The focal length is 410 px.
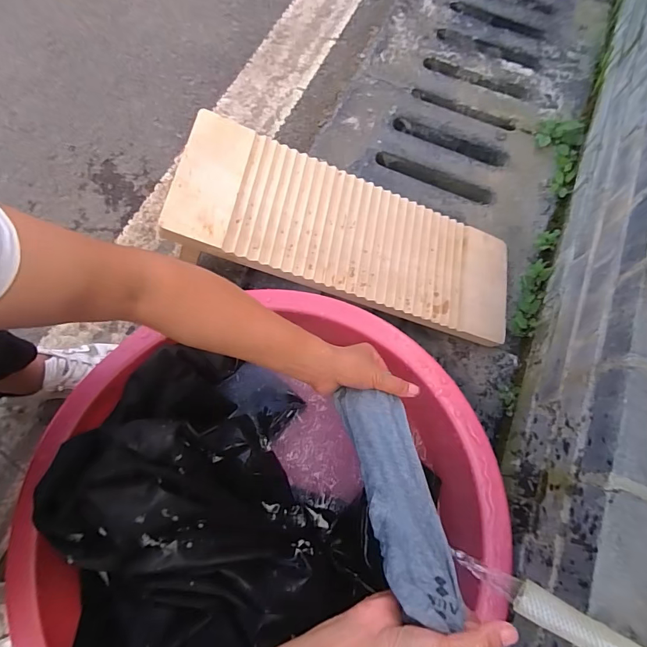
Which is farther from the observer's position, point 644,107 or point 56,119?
point 56,119

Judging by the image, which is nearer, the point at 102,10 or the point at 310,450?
the point at 310,450

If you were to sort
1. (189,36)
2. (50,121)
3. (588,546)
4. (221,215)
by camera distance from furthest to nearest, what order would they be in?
(189,36), (50,121), (221,215), (588,546)

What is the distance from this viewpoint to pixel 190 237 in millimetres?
513

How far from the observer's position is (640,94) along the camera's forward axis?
65.5 cm

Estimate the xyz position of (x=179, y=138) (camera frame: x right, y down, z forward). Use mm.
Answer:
(-287, -370, 814)

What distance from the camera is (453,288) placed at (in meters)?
0.666

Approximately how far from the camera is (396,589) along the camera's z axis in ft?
1.056

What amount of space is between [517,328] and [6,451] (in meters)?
0.826

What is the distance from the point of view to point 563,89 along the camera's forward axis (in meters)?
0.905

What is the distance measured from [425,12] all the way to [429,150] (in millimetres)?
419

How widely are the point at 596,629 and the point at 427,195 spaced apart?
68.5cm

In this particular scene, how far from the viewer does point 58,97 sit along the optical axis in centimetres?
83.7

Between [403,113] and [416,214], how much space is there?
32.2cm

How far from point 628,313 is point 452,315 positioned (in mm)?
242

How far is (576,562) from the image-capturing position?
361 millimetres

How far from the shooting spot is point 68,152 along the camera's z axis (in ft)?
2.594

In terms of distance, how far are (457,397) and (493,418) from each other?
0.621ft

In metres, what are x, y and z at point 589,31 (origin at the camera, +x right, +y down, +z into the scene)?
(0.632, -0.693, 0.969)

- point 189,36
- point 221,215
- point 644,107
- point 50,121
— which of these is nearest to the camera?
point 221,215

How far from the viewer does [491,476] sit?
0.468 m

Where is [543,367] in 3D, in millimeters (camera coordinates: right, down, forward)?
(319, 64, 590)

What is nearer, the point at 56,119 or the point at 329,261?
the point at 329,261
